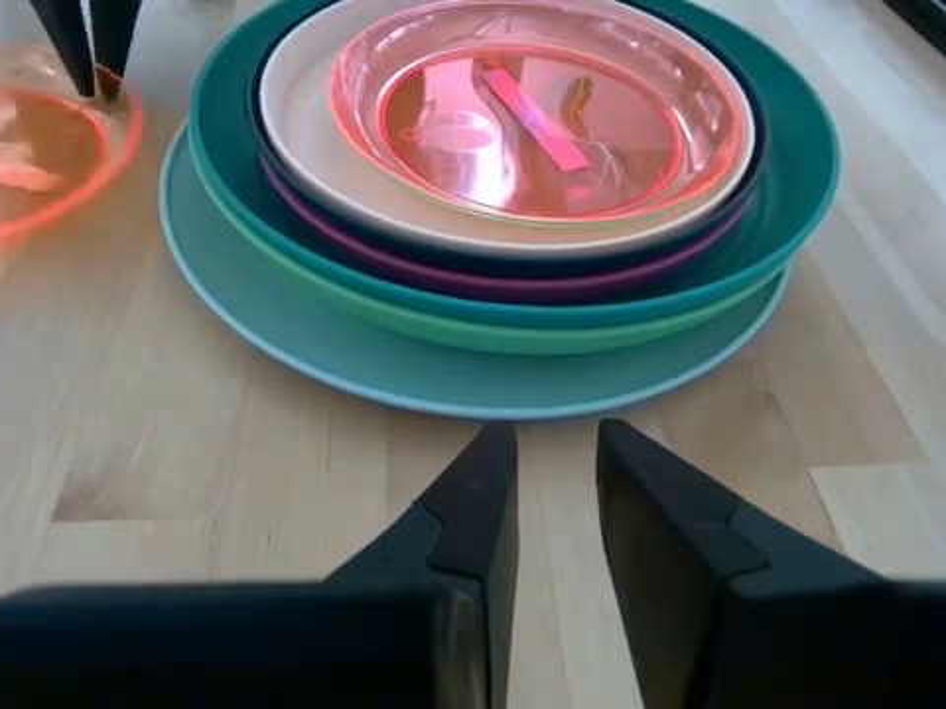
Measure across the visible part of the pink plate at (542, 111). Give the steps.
Physical span ≈ 15.6 cm
Opposite edges: (334, 112), (747, 112)
Apparent span = 747 - 334 = 413 px
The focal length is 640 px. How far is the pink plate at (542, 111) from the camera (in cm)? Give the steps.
Distance = focal length * physical span / apparent span = 640 * 15.6 / 413 = 24.2 cm
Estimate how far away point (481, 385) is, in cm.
20.2
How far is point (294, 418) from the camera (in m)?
0.206
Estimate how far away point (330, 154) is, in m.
0.214
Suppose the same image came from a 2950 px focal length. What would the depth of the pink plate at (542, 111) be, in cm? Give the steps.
Distance = focal length * physical span / apparent span = 2950 * 15.6 / 413 = 111.4 cm
